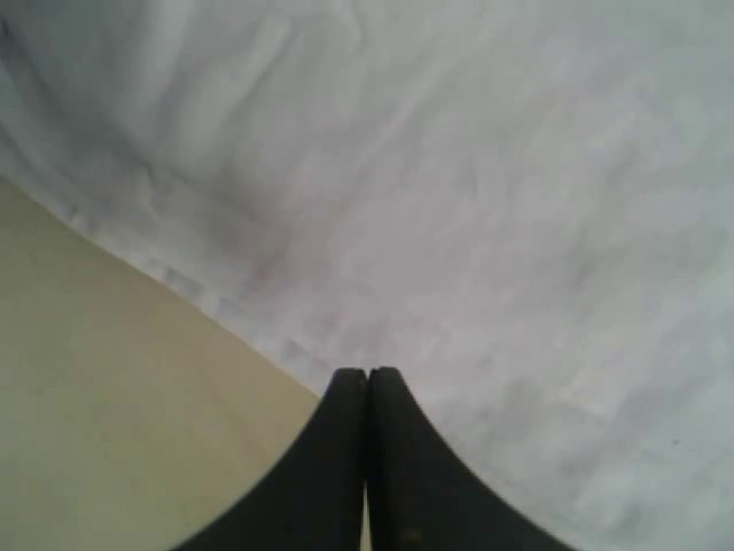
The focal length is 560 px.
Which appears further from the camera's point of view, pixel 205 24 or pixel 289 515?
pixel 205 24

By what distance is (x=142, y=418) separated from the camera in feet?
0.637

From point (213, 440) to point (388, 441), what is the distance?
11.7cm

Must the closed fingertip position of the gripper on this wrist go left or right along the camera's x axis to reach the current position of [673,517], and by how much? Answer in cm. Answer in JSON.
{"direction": "right", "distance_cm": 7.8}

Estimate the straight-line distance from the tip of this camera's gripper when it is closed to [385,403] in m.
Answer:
0.023

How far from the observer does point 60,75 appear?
0.185 meters

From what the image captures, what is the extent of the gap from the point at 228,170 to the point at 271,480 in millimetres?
115

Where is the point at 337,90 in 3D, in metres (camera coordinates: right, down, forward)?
(-0.008, -0.046, 0.160)

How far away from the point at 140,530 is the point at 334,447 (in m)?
0.155

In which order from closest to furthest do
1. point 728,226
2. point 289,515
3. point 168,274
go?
point 289,515 → point 728,226 → point 168,274

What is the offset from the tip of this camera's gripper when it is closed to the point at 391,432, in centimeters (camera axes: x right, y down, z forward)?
(0.5, -0.4, -3.1)

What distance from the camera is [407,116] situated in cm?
15.5

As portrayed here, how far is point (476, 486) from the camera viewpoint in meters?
0.075

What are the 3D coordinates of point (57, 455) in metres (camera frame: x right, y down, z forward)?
(-0.113, 0.073, 0.209)

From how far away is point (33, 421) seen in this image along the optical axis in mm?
211

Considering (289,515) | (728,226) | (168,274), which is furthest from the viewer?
(168,274)

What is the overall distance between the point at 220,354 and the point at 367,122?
87 mm

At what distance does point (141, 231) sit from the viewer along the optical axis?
185mm

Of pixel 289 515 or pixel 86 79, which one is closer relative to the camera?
pixel 289 515

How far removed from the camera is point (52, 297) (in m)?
0.201

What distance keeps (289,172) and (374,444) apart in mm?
94

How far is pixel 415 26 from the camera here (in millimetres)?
151

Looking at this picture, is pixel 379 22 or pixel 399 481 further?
pixel 379 22

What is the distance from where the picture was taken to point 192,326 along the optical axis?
187 mm

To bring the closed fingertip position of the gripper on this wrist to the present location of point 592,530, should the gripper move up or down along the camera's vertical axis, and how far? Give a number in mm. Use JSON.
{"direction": "down", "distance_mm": 41}

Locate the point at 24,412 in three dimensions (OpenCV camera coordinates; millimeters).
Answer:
(-127, 59, 212)
